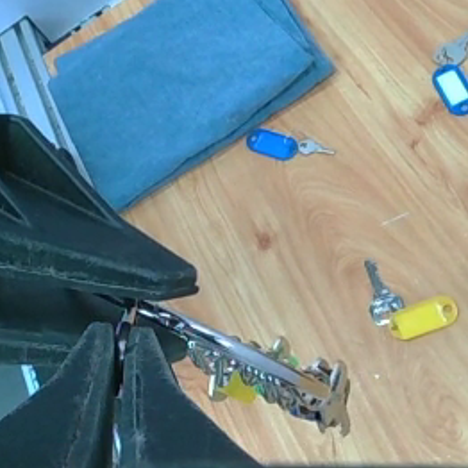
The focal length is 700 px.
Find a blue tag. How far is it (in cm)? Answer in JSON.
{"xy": [452, 86], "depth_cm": 55.2}
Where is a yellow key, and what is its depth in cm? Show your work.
Pixel: (436, 311)
Endpoints: (390, 330), (455, 305)
Size in the image = √((455 − 390)² + (330 − 305)²) = 70 px
True size ≈ 4.8 cm
Distance = focal length × true size ÷ size in the image = 700 × 4.8 ÷ 70 = 48.0 cm
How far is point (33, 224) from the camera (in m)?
0.16
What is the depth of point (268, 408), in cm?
52.6
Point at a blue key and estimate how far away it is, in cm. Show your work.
Pixel: (267, 142)
Endpoints: (247, 136), (296, 152)
Size in the image = √((296 − 247)² + (152 − 136)²) = 52 px
True size ≈ 4.7 cm
Distance = focal length × true size ÷ size in the image = 700 × 4.7 ÷ 52 = 63.3 cm
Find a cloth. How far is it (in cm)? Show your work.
Pixel: (170, 86)
Endpoints: (76, 145), (290, 6)
Size in the image = √((290 − 76)² + (145 − 6)²) = 255 px
True size ≈ 23.9 cm
Distance = focal length × true size ÷ size in the image = 700 × 23.9 ÷ 255 = 65.6 cm
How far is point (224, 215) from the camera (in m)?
0.60
